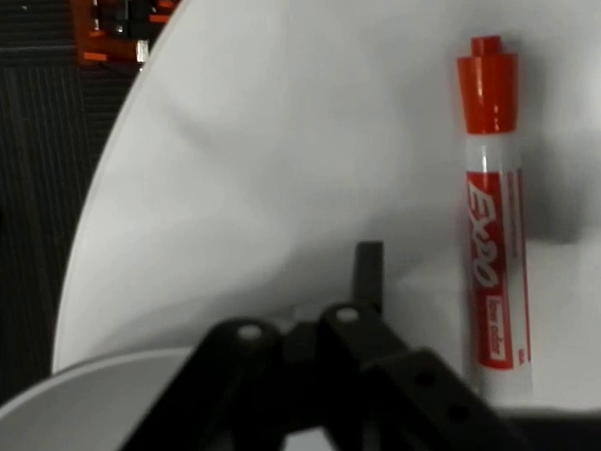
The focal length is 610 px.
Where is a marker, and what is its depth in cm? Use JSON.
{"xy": [487, 68], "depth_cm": 17.9}
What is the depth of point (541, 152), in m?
0.195
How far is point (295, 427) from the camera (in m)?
0.118
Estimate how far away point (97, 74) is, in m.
0.889
